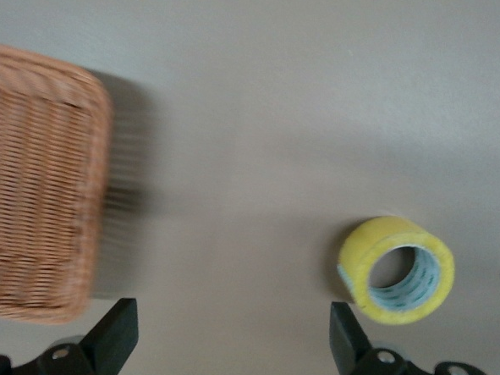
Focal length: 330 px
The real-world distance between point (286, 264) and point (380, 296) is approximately 12 cm.
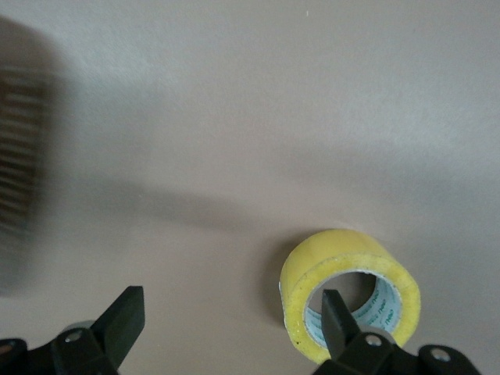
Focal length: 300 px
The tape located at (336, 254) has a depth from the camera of 23 cm.
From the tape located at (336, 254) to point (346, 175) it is 7 cm.
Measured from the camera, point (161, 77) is 24 cm away.
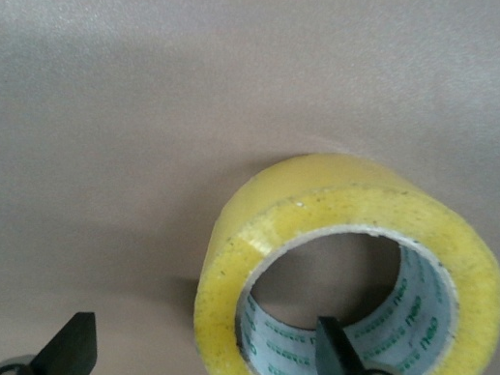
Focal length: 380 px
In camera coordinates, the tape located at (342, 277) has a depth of 18 cm.
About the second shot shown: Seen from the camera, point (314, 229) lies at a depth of 27 cm.
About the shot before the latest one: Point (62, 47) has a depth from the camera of 24 cm.
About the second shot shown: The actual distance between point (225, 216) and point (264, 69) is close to 13 cm.
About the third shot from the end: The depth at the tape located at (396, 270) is 39 cm.
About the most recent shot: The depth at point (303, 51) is 15 cm.
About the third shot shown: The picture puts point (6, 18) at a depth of 15 cm.
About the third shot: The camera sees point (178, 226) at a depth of 17 cm.
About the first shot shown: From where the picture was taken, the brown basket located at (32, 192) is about 34 cm away.
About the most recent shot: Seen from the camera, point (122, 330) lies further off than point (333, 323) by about 5 cm.
